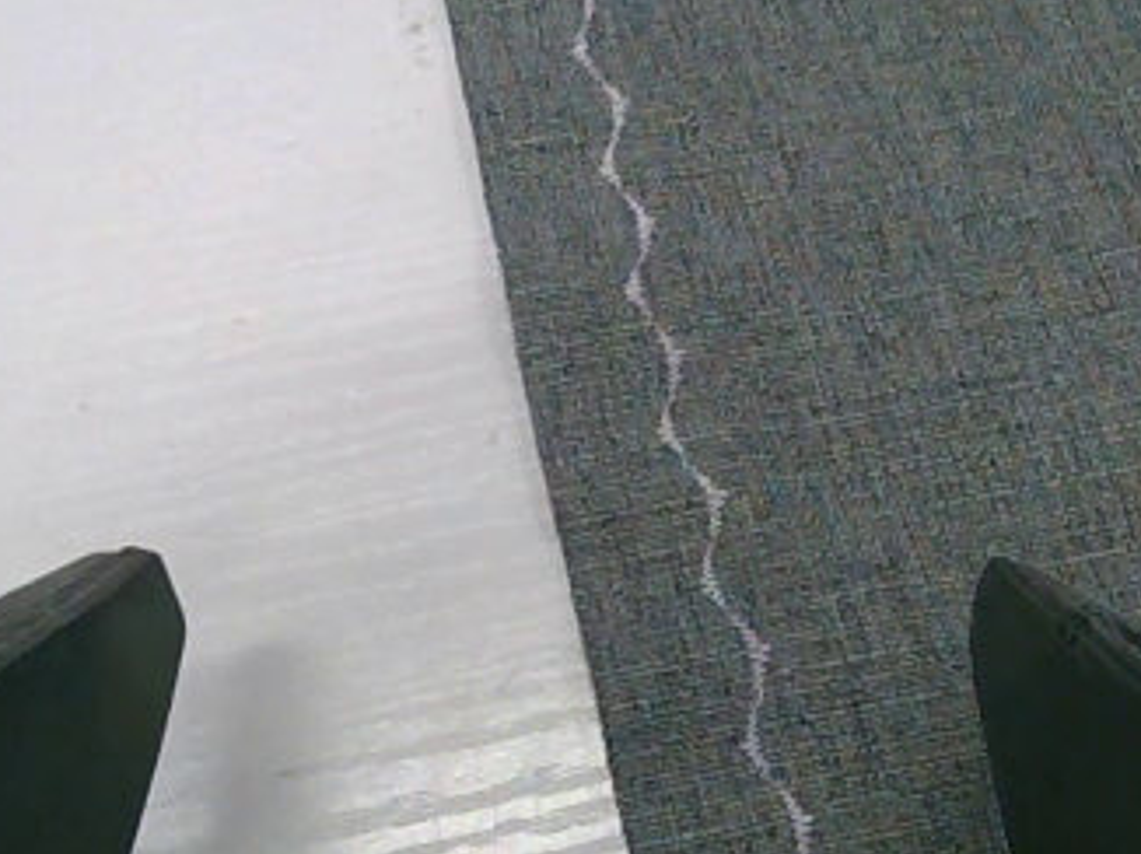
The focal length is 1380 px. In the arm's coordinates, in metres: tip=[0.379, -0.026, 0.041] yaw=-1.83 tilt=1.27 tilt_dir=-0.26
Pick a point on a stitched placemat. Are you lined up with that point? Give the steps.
Stitched placemat: at (957, 197)
Where the gripper would land if lowered straight down: (574, 646)
Error right in the picture ≈ 0.055 m
Error up in the picture ≈ 0.068 m
Picture right, in the arm's axes = (cos(yaw), sin(yaw)) = (cos(-1.83), sin(-1.83)) = (-0.256, -0.967)
Picture up, in the arm's axes = (-sin(yaw), cos(yaw)) = (0.967, -0.256)
Move = error right · picture right + error up · picture up = 0.055 · (-0.256, -0.967) + 0.068 · (0.967, -0.256) = (0.052, -0.071) m
New position = tip + move = (0.379, -0.026) + (0.052, -0.071) = (0.431, -0.097) m
Distance to move = √(0.052² + (-0.071)²) = 0.088 m
Lined up (within 0.02 m)? 0.088 ≥ 0.02, so no
